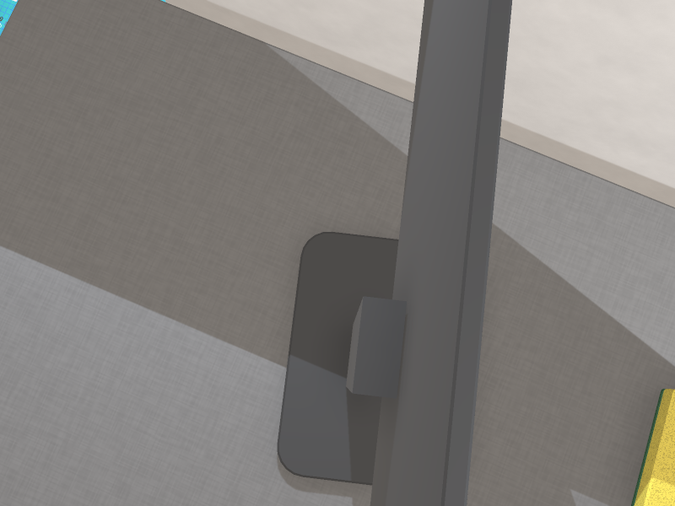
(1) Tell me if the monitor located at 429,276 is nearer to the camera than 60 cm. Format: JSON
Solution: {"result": true}
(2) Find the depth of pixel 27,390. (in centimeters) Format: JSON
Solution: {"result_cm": 73.0}
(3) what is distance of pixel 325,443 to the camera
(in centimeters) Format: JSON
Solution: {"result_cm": 71.4}
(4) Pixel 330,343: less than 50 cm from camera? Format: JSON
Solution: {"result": false}
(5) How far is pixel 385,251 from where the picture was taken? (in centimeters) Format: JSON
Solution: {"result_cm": 74.0}
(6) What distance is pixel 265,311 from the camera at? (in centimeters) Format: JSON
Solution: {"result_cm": 74.1}
